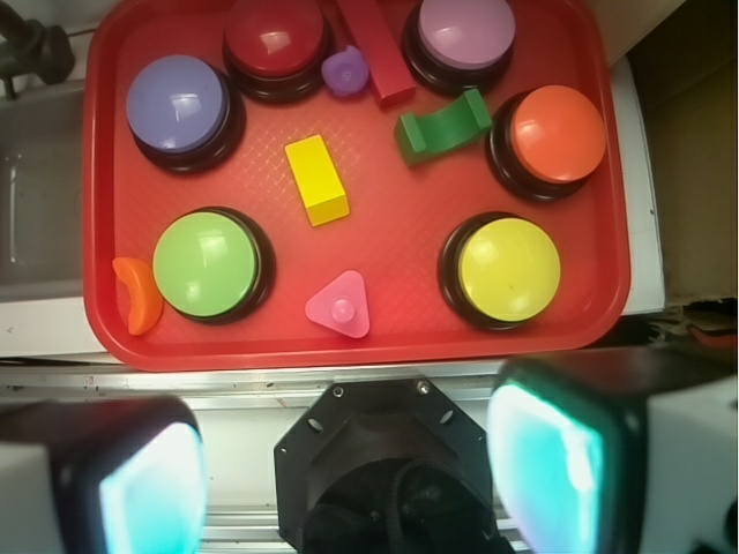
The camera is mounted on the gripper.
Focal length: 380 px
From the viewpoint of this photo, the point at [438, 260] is 28.4 cm away.
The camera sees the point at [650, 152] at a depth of 30.4 cm.
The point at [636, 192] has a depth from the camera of 30.2 cm.
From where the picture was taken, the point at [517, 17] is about 29.7 cm away.
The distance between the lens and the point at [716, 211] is 25.4 cm.
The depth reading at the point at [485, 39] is 26.2 cm.
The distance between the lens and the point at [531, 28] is 29.7 cm.
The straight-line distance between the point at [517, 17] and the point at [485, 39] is 7.1 cm.
